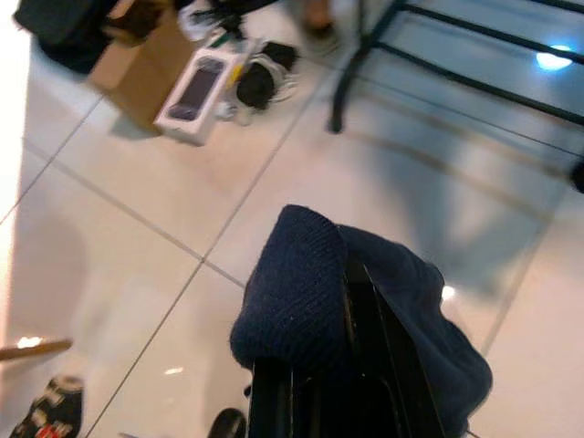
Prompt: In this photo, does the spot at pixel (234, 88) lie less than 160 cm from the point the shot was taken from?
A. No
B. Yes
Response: B

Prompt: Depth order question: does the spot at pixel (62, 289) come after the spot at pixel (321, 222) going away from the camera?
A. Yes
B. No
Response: A

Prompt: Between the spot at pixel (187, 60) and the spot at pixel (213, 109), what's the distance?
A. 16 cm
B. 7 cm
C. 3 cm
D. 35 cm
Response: A

